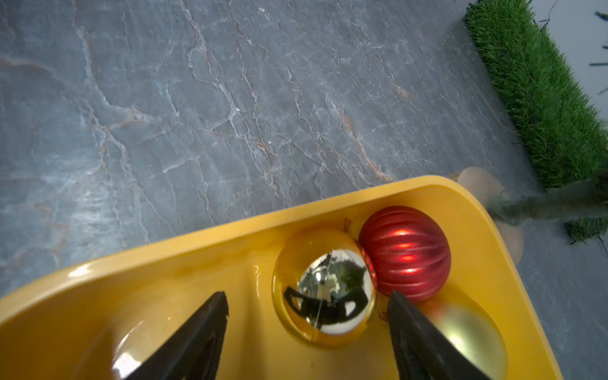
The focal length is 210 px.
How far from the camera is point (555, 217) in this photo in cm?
13.7

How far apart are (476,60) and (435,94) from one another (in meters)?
0.151

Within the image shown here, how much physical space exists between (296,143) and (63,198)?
0.467 ft

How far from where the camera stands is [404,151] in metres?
0.222

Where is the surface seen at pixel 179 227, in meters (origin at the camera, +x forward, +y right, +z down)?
(0.129, -0.077, 0.024)

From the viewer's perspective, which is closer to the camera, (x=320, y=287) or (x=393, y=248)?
(x=320, y=287)

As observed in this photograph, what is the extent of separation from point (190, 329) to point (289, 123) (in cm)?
14.6

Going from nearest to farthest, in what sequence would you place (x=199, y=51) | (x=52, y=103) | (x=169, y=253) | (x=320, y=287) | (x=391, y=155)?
(x=169, y=253), (x=320, y=287), (x=52, y=103), (x=199, y=51), (x=391, y=155)

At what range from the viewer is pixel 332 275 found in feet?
0.339

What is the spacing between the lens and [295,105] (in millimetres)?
188

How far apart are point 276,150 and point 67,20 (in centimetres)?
15.6

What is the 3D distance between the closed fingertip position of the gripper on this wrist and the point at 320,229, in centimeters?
3.6

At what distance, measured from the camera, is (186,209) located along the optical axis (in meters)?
0.133

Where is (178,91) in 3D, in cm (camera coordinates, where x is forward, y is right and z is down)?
(15.3, -9.2, -6.2)

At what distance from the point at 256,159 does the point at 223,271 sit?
7.5cm

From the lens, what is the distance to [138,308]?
11.0 centimetres

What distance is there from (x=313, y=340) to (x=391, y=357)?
0.297ft

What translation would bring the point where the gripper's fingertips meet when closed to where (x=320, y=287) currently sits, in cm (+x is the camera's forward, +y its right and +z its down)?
(0.6, 0.7, -0.5)

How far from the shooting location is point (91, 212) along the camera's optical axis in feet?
0.381

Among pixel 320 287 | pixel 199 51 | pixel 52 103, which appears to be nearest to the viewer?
pixel 320 287

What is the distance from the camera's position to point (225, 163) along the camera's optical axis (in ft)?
0.494

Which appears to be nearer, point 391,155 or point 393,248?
point 393,248

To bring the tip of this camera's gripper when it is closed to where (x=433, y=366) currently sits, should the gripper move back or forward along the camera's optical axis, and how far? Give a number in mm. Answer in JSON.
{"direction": "back", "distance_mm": 31}

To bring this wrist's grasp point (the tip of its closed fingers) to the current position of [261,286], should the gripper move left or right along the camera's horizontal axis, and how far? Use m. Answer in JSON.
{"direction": "left", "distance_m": 0.028}

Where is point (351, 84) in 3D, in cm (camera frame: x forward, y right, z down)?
(22.1, 4.8, -9.6)

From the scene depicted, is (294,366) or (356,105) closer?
(294,366)

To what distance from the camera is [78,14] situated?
0.143m
